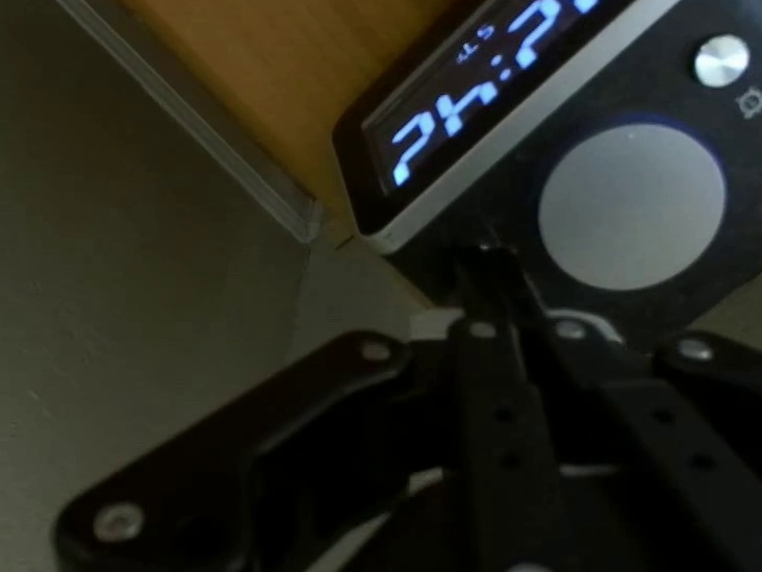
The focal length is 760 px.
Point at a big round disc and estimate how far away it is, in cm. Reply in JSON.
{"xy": [631, 206], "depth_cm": 16.5}
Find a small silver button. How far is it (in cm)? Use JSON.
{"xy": [720, 60], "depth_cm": 15.4}
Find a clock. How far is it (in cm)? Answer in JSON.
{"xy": [602, 95], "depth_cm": 15.9}
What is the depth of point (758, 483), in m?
0.08
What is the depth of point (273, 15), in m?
0.22
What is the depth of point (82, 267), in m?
0.52
